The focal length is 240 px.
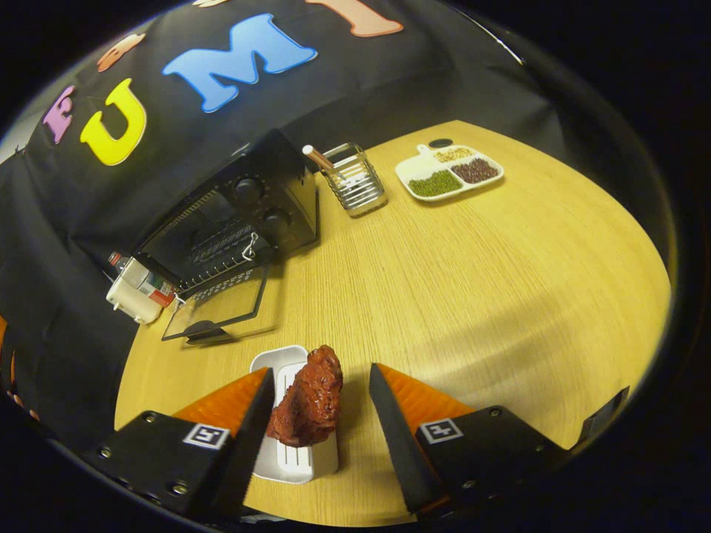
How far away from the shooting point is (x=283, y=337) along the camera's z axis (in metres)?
0.26

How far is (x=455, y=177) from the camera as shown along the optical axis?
299mm

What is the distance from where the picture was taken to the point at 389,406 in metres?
0.10

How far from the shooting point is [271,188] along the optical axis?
0.906 feet

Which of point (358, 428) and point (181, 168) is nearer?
point (358, 428)

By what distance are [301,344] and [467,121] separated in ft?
2.33

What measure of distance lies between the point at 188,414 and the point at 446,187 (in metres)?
0.37

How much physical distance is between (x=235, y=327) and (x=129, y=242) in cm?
79.4

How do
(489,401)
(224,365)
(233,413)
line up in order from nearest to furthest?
(233,413) → (489,401) → (224,365)

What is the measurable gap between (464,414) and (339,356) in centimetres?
15.1

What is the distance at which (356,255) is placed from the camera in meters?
0.30

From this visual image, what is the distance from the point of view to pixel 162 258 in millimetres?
334

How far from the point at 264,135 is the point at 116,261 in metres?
0.43

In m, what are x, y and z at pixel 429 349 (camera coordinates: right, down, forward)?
(0.065, 0.078, 0.182)

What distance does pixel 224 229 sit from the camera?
45.0cm

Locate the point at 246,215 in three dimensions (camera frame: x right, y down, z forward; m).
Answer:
(-0.149, -0.084, 0.299)

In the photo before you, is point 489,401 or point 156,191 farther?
point 156,191

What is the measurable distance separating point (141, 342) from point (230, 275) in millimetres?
507

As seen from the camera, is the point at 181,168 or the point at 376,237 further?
the point at 181,168

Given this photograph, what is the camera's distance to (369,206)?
34.6 centimetres

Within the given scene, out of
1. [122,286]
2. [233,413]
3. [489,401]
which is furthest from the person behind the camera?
[122,286]

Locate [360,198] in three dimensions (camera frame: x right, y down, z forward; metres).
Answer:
(0.010, -0.117, 0.344)

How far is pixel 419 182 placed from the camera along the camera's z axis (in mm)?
327
